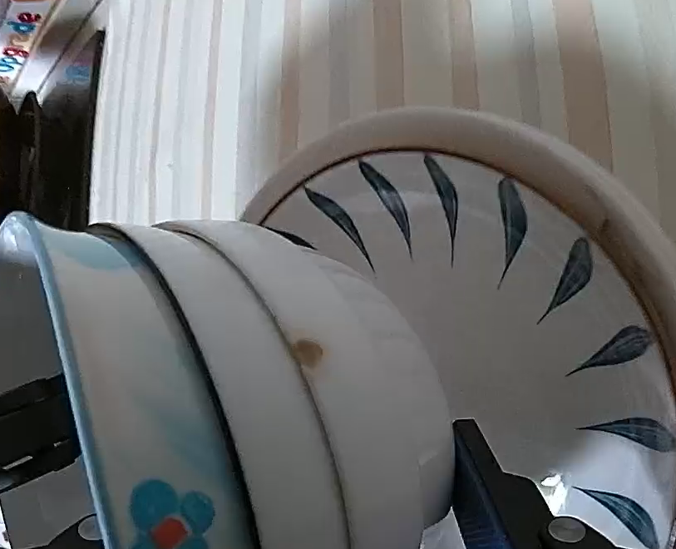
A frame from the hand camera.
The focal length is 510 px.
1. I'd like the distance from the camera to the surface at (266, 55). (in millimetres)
~253 mm
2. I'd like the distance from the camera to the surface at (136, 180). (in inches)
~14.8 in
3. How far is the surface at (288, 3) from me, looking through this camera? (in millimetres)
~240 mm
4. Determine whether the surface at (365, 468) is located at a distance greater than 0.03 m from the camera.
yep
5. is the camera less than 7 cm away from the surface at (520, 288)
nope
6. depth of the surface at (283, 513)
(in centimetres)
~6.8 cm
